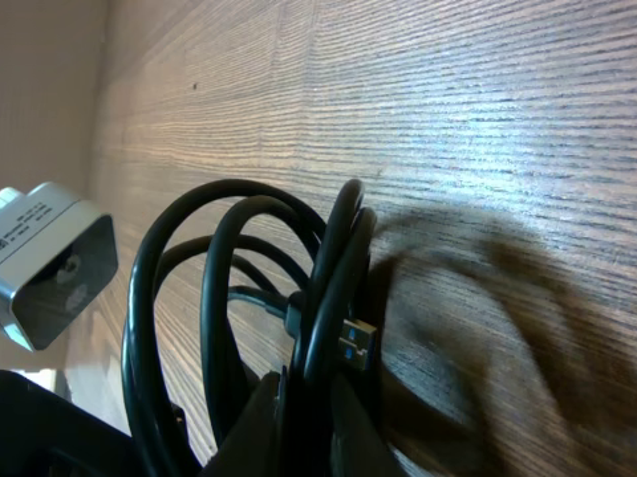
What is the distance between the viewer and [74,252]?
5.23 inches

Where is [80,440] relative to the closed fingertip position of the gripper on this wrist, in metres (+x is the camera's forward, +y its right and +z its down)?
(0.003, -0.053, 0.013)

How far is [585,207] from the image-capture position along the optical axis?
11.2cm

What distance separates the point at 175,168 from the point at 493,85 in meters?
0.290

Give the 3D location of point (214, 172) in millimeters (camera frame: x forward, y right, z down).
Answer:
(300, -73, -46)

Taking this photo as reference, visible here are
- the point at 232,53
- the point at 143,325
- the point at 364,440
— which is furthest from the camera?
the point at 232,53

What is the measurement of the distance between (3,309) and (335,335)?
95 mm

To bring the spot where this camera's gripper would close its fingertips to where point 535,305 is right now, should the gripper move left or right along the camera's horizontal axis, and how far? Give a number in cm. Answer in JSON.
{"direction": "right", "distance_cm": 6.3}

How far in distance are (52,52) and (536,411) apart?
32.50 inches

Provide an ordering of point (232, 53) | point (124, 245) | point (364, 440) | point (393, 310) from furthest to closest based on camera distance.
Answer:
point (124, 245) > point (232, 53) > point (393, 310) > point (364, 440)

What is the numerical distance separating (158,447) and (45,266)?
0.207 ft

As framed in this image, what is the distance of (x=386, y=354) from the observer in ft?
0.530

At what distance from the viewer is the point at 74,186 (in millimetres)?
734

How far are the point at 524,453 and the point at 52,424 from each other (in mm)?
121

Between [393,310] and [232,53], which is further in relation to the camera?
[232,53]

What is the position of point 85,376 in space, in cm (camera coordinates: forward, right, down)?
(61.8, -34.1, 20.3)

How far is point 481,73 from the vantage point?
0.457 ft

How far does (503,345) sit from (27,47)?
0.813 metres

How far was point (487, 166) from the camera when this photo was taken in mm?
135

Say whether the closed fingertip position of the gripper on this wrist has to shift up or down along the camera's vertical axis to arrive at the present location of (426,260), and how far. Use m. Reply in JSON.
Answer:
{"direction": "up", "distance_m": 0.027}

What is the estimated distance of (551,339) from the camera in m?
0.116

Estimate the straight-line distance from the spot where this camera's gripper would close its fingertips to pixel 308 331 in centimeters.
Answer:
1.4

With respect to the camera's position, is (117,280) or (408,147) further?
(117,280)

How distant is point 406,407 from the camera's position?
152mm

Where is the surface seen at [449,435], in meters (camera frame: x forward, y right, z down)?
(0.138, 0.042, 0.063)

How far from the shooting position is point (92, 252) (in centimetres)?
14.1

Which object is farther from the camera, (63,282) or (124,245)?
(124,245)
